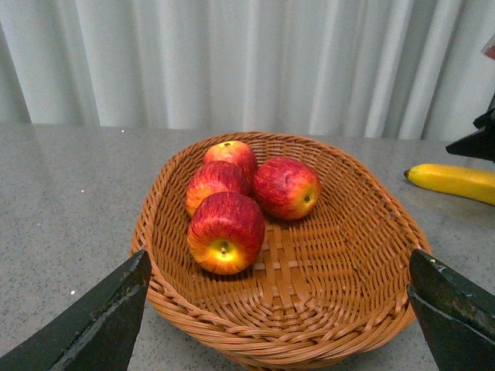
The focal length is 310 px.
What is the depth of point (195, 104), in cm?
65.1
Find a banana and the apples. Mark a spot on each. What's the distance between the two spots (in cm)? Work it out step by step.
Banana: pixel (456, 183), depth ≈ 43.3 cm
Apples: pixel (226, 233), depth ≈ 24.3 cm
Difference in the image plane ≈ 31.6 cm
Depth difference = 43.3 - 24.3 = 19.0 cm
Distance = √(difference in the image plane² + depth difference²) = √(31.6² + 19.0²) = 36.9 cm
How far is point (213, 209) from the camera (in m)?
0.25
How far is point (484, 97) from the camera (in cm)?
60.1
